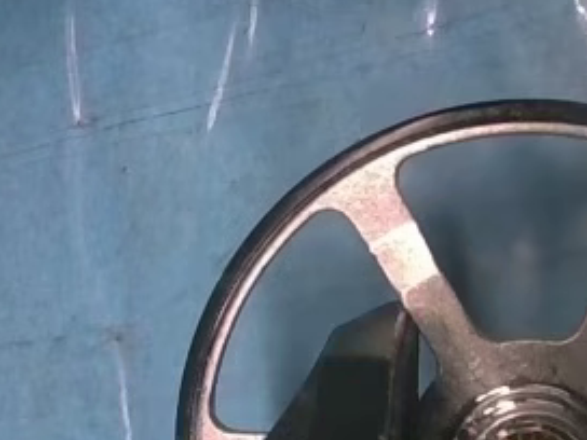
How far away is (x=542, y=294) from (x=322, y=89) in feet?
0.163

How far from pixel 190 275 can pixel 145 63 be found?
0.038m

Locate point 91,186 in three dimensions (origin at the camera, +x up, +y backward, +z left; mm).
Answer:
(6, -155, 34)

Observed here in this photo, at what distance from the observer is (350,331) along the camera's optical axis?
0.101 m

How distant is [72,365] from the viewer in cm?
15.3

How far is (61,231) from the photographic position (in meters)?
0.157

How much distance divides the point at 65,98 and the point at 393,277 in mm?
79

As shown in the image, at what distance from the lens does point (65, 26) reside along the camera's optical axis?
0.161m

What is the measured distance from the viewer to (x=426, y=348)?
0.369 feet

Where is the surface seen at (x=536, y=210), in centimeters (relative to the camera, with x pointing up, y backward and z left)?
(0.1, -11.4, -3.3)

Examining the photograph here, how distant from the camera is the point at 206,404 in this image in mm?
112

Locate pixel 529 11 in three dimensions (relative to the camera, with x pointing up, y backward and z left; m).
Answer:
(0.031, -0.122, -0.035)

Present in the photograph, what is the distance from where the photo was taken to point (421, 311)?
103mm

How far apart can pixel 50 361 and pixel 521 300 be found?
8.6 cm

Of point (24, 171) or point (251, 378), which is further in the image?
point (24, 171)

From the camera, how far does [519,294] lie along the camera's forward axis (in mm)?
110

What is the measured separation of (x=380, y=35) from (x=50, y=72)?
0.209ft

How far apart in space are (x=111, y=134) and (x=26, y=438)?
0.055 metres

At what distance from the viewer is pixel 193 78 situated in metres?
0.148
